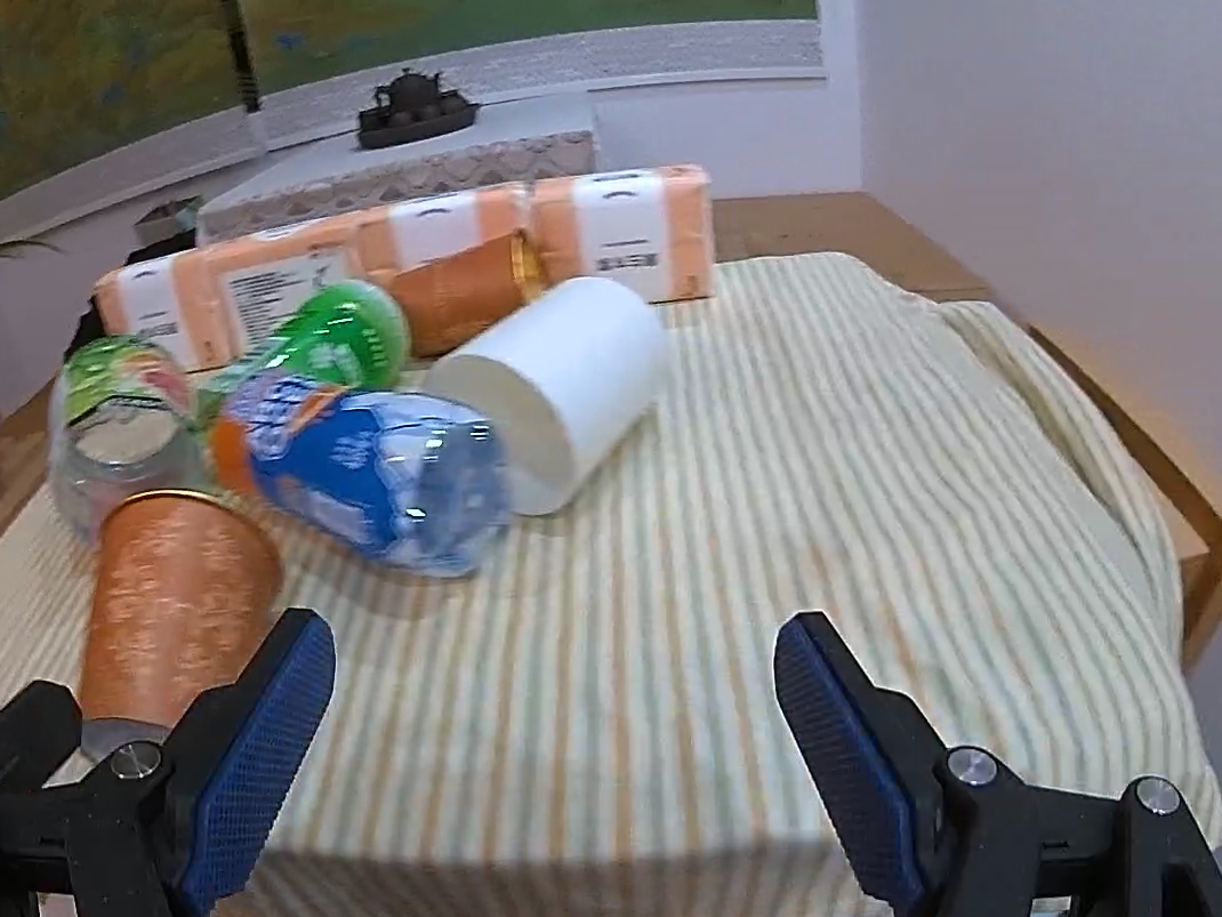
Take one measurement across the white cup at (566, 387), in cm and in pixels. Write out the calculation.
Real size ≈ 6.7 cm
Opposite edges: (512, 314), (613, 450)
Size in pixels = √((613 - 512)² + (450 - 314)²) = 169 px
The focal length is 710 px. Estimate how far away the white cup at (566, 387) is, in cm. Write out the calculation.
Distance = focal length × real size / size in pixels = 710 × 6.7 / 169 = 28.1 cm
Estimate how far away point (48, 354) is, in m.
2.007
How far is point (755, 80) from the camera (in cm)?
156.9
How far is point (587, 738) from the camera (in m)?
0.197
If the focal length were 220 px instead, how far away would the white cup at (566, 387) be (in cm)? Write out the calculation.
Distance = focal length × real size / size in pixels = 220 × 6.7 / 169 = 8.7 cm
